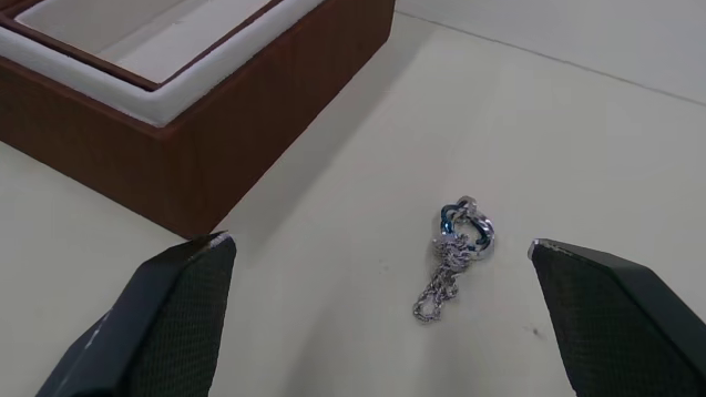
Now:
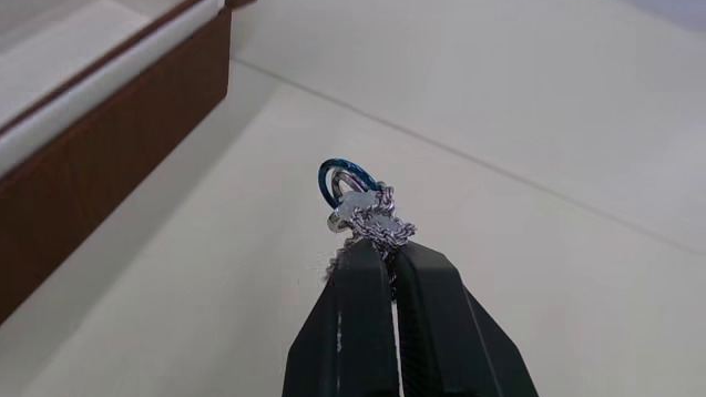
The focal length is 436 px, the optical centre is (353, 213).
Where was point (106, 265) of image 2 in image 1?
[311, 162]
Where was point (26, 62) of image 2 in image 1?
[227, 9]
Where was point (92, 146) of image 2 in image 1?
[308, 46]
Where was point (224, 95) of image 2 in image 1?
[387, 38]
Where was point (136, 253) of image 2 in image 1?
[334, 154]
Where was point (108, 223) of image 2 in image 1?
[306, 131]
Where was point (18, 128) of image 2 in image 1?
[267, 11]
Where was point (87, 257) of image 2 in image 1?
[293, 156]
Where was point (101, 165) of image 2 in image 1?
[310, 69]
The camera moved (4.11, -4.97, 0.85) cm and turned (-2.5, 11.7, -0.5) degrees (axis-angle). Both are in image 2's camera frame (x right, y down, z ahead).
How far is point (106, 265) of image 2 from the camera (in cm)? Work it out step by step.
In image 1: (311, 162)
Lens distortion: small
Without the rotation = (311, 162) rotated by (2.5, -11.7, 0.5) degrees = (218, 139)
Parallax in y = 139 - 265 = -126 px
Pixels from centre = 139 - 213 = -74 px
Depth = (focal length * move down - pixels from centre * move ahead) / parallax = (436 * (-4.97) - (-74) * 0.85) / (-126) = (-2166.92 - (-62.9)) / (-126) = -2104.02 / (-126) = 16.7 cm
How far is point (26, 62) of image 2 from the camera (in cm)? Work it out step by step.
In image 1: (227, 9)
Lens distortion: small
Without the rotation = (227, 9) rotated by (2.5, -11.7, 0.5) degrees = (121, -36)
Parallax in y = -36 - 62 = -98 px
Pixels from centre = -36 - 213 = -249 px
Depth = (focal length * move down - pixels from centre * move ahead) / parallax = (436 * (-4.97) - (-249) * 0.85) / (-98) = (-2166.92 - (-211.65)) / (-98) = -1955.27 / (-98) = 20.0 cm
